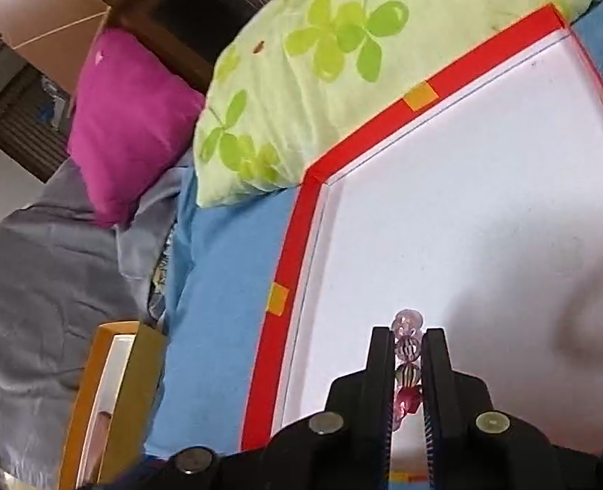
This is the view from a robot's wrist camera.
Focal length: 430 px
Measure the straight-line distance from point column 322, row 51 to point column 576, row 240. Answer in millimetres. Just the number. 314
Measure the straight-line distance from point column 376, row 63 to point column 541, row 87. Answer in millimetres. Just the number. 161
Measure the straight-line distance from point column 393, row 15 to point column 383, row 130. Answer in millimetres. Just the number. 102
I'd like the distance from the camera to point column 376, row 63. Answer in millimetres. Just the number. 348
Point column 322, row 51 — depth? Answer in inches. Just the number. 15.4
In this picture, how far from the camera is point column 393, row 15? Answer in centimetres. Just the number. 31.9
